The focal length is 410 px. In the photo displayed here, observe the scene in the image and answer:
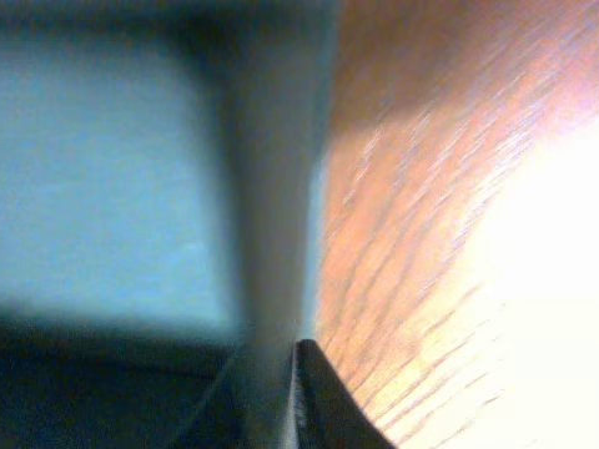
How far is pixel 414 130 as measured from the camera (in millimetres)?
102

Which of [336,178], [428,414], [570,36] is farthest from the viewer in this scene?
[428,414]

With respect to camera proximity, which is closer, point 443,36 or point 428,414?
point 443,36

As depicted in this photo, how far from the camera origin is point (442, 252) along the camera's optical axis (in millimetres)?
117

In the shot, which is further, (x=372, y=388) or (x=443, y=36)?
(x=372, y=388)

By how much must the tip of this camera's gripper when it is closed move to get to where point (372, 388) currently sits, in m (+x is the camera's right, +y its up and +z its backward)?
(0.037, -0.033, -0.074)

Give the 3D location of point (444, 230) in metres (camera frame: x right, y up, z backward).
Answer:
(0.039, -0.002, -0.113)

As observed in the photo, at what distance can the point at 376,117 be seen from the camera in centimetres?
10.5

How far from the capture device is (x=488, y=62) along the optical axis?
8.6 cm

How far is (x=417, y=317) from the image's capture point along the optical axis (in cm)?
13.5

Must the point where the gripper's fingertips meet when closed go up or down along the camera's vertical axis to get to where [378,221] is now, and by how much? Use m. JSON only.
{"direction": "up", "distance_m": 0.035}

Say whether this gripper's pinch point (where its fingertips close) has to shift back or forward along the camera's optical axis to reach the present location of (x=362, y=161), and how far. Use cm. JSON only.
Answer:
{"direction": "forward", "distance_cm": 1.9}

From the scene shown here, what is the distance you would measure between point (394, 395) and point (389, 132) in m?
0.110

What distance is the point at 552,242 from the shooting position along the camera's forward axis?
10.1 cm

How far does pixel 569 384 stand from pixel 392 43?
0.351 feet

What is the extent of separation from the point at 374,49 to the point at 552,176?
0.160ft

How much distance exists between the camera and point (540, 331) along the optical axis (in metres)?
0.115

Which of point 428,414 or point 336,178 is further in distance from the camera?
point 428,414

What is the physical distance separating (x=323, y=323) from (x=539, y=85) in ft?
0.360

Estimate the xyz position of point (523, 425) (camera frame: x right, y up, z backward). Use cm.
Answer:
(7.4, -6.7, -13.8)

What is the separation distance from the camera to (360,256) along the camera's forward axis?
0.133 m

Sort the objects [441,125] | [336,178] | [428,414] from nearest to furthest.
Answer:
1. [441,125]
2. [336,178]
3. [428,414]

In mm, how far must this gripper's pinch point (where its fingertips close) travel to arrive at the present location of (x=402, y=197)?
58

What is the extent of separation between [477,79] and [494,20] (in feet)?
0.038

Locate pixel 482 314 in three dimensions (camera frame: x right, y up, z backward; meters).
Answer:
(0.053, -0.026, -0.122)

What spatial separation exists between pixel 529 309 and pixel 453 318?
0.85 inches

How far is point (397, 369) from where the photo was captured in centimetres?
15.5
